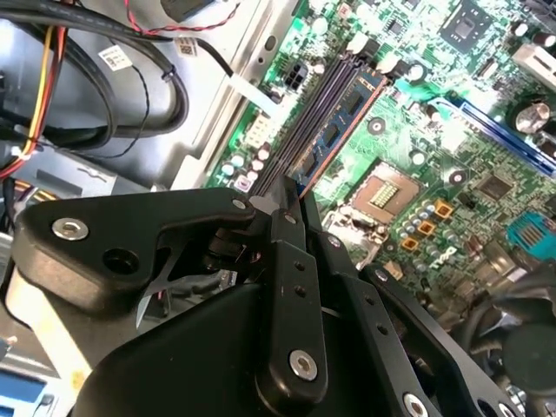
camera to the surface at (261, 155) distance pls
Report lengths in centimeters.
22.8 centimeters.

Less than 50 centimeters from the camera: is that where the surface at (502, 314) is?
Yes.

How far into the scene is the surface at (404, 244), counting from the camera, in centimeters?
27.2 centimeters.

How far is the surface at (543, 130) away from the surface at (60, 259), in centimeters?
28.1 centimeters.

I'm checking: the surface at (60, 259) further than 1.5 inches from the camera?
Yes.

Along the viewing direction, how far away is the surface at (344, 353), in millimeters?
78 millimeters.

